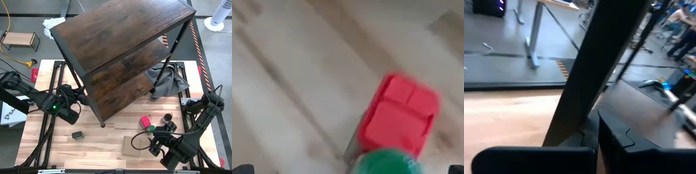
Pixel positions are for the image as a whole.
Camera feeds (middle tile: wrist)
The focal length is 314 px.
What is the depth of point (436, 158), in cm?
30.7
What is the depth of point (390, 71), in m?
0.33
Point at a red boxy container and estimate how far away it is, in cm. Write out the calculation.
Pixel: (396, 114)
Endpoints: (365, 109), (427, 136)
Size in pixels = sqrt((427 - 365)^2 + (136 - 109)^2) = 68 px
Actual size ≈ 4.9 cm
Depth = focal length * actual size / size in pixels = 314 * 4.9 / 68 = 22.6 cm
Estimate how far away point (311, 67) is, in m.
0.33
